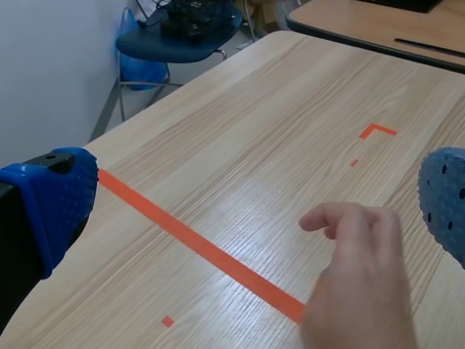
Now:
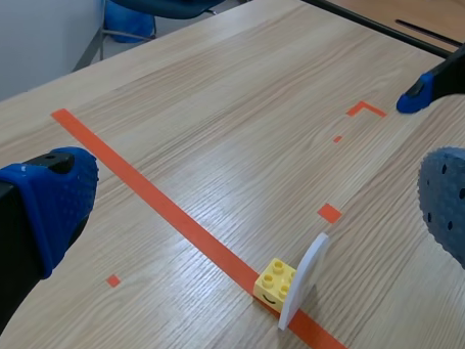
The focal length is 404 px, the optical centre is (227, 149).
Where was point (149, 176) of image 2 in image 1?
[186, 221]
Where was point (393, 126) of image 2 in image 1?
[405, 143]
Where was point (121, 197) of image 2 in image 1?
[164, 243]
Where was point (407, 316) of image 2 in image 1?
[441, 324]
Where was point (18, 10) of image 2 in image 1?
[43, 77]
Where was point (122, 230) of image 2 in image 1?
[169, 274]
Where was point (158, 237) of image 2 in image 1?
[202, 277]
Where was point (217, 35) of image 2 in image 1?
[229, 79]
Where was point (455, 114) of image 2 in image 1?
[463, 122]
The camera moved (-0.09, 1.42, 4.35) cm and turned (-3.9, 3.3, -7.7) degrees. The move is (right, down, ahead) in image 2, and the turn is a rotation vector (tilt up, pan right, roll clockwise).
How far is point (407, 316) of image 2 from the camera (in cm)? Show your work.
Match in image 1: (441, 324)
Lens distortion: small
With the camera's turn undone = (441, 324) rotated by (3.9, -3.3, 7.7) degrees = (385, 312)
Disparity in x = 385 − 407 = -22 px
Pixels from centre = 385 − 227 = 158 px
Depth = (focal length × move right − pixels from centre × move ahead) / disparity = (404 × (-0.09) − 158 × 4.35) / (-22) = (-36.36 − 687.3) / (-22) = -723.66 / (-22) = 32.9 cm
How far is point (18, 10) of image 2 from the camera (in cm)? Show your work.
Match in image 1: (43, 77)
Lens distortion: small
With the camera's turn undone = (43, 77) rotated by (3.9, -3.3, 7.7) degrees = (25, 19)
Disparity in y = 19 − 10 = 9 px, too small to triangulate
Estimated depth ≈ 123.7 cm
